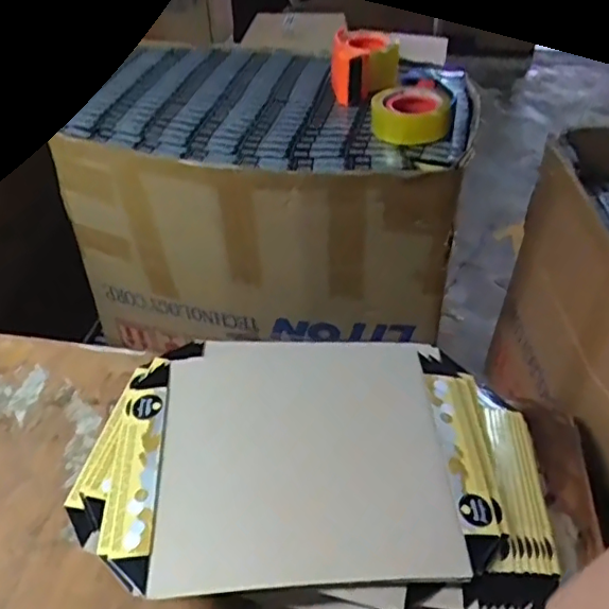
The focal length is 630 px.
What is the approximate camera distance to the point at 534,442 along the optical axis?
2.295 feet

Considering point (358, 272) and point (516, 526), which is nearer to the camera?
point (516, 526)

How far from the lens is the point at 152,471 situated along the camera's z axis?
0.57m

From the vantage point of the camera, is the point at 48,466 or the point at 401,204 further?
the point at 401,204

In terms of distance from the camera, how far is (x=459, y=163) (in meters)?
0.88

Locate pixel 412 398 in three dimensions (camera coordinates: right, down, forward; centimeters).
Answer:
(11.3, 9.8, 65.3)

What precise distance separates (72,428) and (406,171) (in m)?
0.52

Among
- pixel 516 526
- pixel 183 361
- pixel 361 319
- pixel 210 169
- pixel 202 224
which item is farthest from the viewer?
pixel 361 319

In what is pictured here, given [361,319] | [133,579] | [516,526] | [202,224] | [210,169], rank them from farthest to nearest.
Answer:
[361,319], [202,224], [210,169], [516,526], [133,579]

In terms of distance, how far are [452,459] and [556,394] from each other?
0.37m

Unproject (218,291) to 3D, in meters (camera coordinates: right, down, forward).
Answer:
(-0.141, -0.022, 1.018)

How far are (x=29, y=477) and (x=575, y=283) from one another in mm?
699

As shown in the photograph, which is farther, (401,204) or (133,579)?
(401,204)

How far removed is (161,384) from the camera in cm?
64.6

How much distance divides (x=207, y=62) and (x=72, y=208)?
0.36 metres

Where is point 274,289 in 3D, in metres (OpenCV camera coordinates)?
(-0.048, -0.024, 0.992)

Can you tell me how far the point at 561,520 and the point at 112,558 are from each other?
444mm

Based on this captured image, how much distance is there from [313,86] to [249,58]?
0.519 feet

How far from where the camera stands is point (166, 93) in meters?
0.99

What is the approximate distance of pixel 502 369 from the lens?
3.714ft

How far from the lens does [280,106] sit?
0.97 metres

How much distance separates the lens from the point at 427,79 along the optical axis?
0.90m

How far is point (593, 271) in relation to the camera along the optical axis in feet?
2.48
